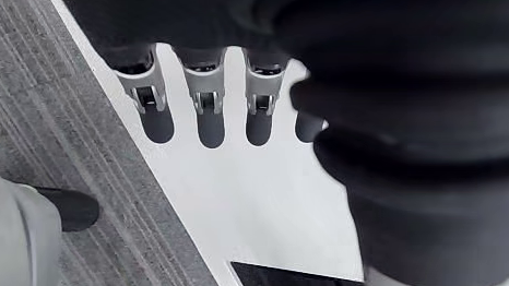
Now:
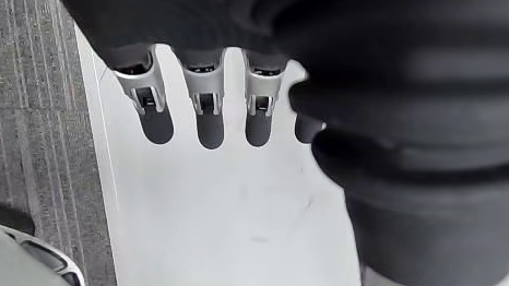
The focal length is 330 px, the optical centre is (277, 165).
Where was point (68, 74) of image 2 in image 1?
[56, 37]
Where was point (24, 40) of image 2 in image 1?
[1, 14]
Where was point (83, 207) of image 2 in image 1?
[128, 165]
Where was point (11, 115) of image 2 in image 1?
[26, 97]
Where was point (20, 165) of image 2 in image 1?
[56, 143]
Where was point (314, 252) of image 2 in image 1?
hidden
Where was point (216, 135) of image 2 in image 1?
on the gripper
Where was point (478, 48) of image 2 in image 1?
on the gripper
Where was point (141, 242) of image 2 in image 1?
[198, 180]
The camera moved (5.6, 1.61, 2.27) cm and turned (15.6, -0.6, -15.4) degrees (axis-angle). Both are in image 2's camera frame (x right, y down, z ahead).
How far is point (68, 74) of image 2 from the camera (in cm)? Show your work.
In image 1: (56, 37)
Lens distortion: small
Corrected for the turn = (56, 37) rotated by (-15.6, 0.6, 15.4) degrees = (106, 85)
Disparity in x = 106 − 68 = 38 px
Pixels from centre = 106 − 277 = -171 px
Depth = (focal length × move right − pixels from centre × move ahead) / disparity = (330 × 5.6 − (-171) × 2.27) / 38 = (1848 − (-388.17)) / 38 = 2236.17 / 38 = 58.8 cm
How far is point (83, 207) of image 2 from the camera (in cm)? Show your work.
In image 1: (128, 165)
Lens distortion: small
Corrected for the turn = (128, 165) rotated by (-15.6, 0.6, 15.4) degrees = (122, 215)
Disparity in x = 122 − 83 = 39 px
Pixels from centre = 122 − 277 = -155 px
Depth = (focal length × move right − pixels from centre × move ahead) / disparity = (330 × 5.6 − (-155) × 2.27) / 39 = (1848 − (-351.85)) / 39 = 2199.85 / 39 = 56.4 cm
